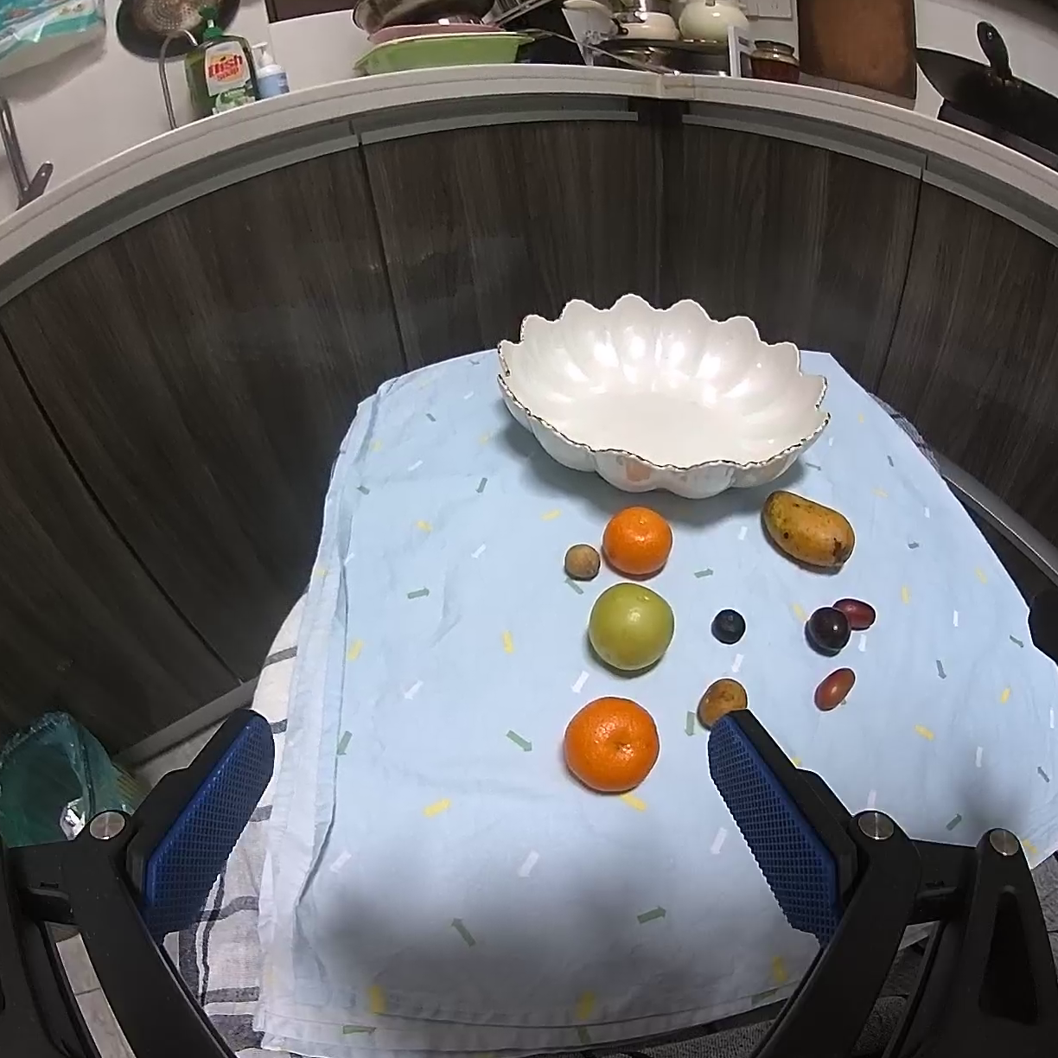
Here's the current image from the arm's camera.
1. Toward which side of the frame must the pale blue cloth near (465,885) be moved to get to the dark blueberry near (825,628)? Say left or right.
right
2. Is the small brown fruit near (724,694) a place that the white scalloped bowl near (681,402) reaches by moving closer to the camera or farther from the camera?
closer
3. Using the wrist camera's axes, express the position of the pale blue cloth near (465,885) relative to the small brown fruit near (724,694) as left/right, up/down and forward/back distances. I need it in cm. Positive means right and up and forward.
[-13.5, -8.5, -3.3]
4. From the camera's view, to reach the pale blue cloth near (465,885), which way must the green apple travel horizontally?
left
5. For a robot that picked up the white scalloped bowl near (681,402), which way would it carry it to reach the pale blue cloth near (465,885), left or right in the frame?
left
